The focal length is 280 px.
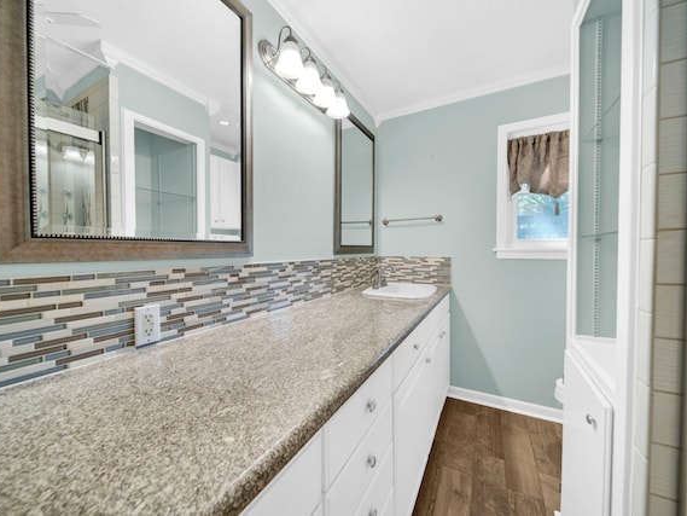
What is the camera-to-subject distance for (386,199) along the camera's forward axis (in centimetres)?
254

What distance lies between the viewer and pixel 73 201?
0.66m

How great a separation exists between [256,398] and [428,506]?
1288 mm

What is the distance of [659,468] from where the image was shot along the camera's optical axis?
1.64 ft

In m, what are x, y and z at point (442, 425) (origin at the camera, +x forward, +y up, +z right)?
(1.95, -1.14, 0.66)

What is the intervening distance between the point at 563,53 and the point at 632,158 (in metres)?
1.90

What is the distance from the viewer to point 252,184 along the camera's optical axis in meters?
1.21

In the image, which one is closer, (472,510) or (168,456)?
(168,456)

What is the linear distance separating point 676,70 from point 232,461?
0.91 m

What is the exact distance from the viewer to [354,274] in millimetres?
2129

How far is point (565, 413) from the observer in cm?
108

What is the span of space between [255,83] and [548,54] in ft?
6.12

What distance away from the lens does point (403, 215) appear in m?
2.48

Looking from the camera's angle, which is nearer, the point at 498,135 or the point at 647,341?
the point at 647,341

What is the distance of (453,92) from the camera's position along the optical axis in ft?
7.36

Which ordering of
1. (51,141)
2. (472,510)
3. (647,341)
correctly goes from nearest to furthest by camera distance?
(647,341) → (51,141) → (472,510)

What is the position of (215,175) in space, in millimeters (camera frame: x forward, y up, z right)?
(1055, 316, -496)

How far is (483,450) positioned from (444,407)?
48 cm

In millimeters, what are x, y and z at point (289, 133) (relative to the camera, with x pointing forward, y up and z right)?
(1448, 648, -289)

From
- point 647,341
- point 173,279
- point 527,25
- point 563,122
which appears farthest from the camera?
point 563,122

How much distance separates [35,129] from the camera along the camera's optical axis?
60cm

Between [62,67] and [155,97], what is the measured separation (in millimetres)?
234

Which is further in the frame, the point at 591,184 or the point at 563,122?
the point at 563,122
